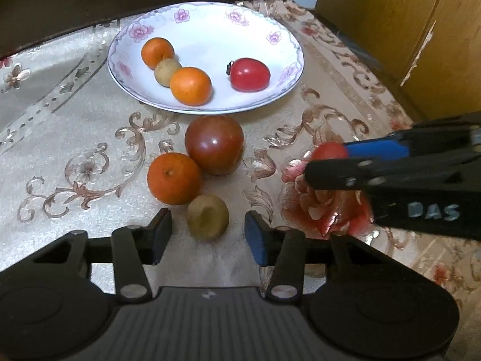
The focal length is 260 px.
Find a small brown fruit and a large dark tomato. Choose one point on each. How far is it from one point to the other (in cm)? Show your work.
Small brown fruit: at (207, 217), depth ~ 15.0 cm
Large dark tomato: at (214, 140), depth ~ 16.4 cm
Offset in the image plane ~ 4.7 cm
Depth offset = 16.4 - 15.0 = 1.4 cm
Straight-line distance = sqrt(offset in the image plane**2 + depth offset**2) = sqrt(4.7**2 + 1.4**2) = 4.9 cm
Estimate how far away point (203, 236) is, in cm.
15.1
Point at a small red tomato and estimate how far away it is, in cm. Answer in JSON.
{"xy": [328, 152], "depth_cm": 15.2}
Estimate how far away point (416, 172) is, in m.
0.074
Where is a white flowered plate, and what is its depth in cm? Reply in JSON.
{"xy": [289, 68], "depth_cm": 21.7}
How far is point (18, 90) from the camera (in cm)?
22.5
